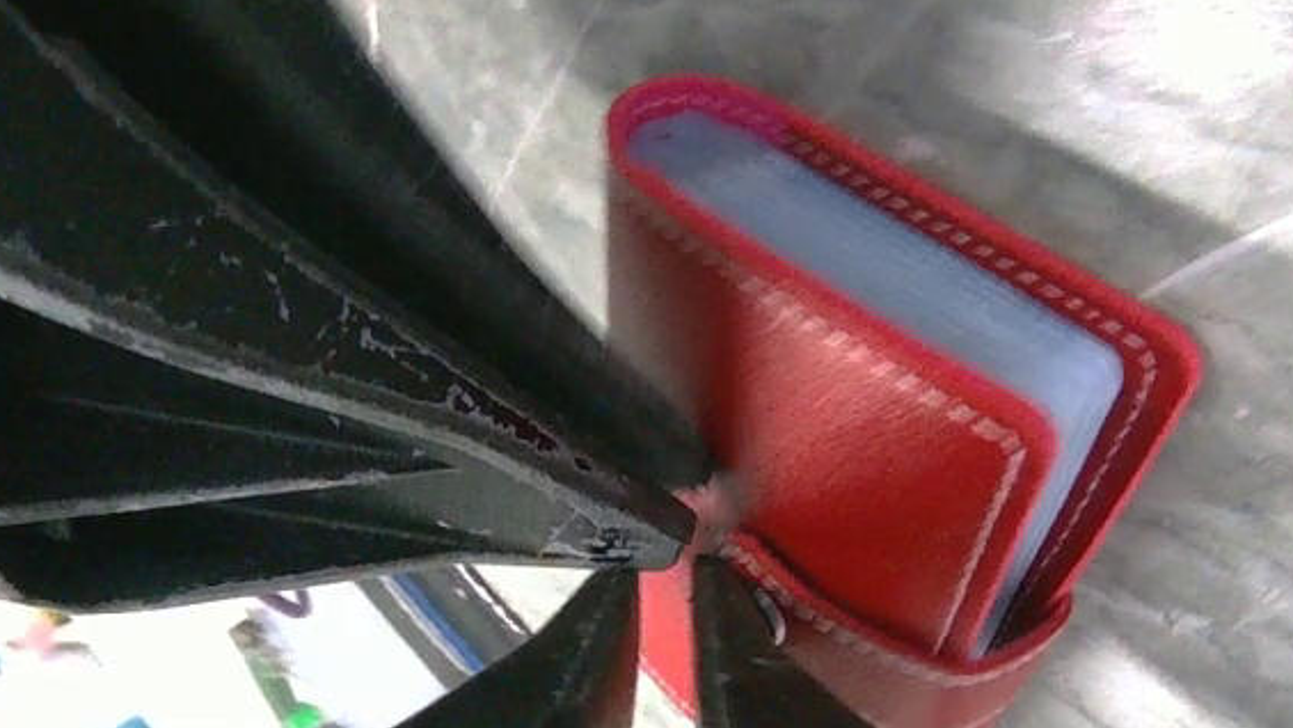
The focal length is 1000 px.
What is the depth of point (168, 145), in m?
0.080
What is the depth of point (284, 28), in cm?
9.2
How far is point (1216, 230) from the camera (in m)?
0.096
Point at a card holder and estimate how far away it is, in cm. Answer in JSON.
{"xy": [889, 454], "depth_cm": 10.6}
